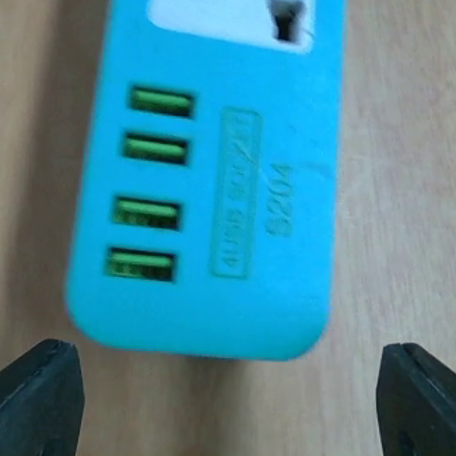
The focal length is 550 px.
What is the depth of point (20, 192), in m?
0.126
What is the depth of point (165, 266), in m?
0.093
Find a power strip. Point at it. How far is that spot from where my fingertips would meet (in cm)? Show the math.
Where the fingertips would meet: at (231, 373), depth ~ 9.5 cm
Power strip: at (202, 252), depth ~ 9.3 cm
Forward = object depth - fingertip depth = 9.3 - 9.5 = -0.2 cm
Right of the fingertips ~ -0.5 cm
Down from the fingertips ~ -2.1 cm
Straight-line distance = sqrt(forward**2 + right**2 + down**2) = sqrt((-0.2)**2 + (-0.5)**2 + (-2.1)**2) = 2.2 cm
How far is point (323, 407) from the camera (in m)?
0.129
